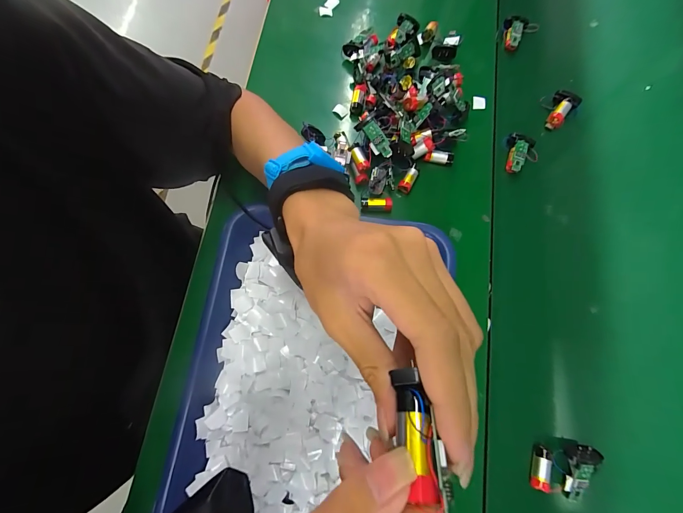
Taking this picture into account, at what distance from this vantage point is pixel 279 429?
1.055ft

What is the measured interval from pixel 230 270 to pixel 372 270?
0.26 metres

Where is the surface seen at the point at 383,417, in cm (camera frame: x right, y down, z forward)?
(1.8, 6.7, 13.5)

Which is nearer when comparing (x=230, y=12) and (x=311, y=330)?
(x=311, y=330)

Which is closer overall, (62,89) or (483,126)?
(62,89)

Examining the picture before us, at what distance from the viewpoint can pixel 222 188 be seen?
1.189 feet

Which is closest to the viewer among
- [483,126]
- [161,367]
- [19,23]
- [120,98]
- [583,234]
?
[19,23]

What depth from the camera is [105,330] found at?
32.4cm

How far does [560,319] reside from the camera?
1.758ft

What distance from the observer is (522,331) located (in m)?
0.55

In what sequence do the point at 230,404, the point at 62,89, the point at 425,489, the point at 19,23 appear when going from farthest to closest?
the point at 230,404
the point at 62,89
the point at 19,23
the point at 425,489

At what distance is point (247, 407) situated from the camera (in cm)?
32.7

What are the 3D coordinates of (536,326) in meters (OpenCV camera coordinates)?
(0.332, 0.119, 0.550)

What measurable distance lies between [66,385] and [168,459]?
0.12m

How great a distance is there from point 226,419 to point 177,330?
11.9cm

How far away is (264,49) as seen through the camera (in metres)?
0.47

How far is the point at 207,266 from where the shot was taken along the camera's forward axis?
37.5 cm

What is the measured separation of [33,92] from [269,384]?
291mm

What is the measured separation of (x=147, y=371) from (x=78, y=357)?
0.216 feet

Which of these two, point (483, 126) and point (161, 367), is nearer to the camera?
point (161, 367)

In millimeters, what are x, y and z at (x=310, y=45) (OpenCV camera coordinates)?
(-44, -306, 469)

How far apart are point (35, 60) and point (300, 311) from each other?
274 millimetres

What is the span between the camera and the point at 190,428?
11.99 inches
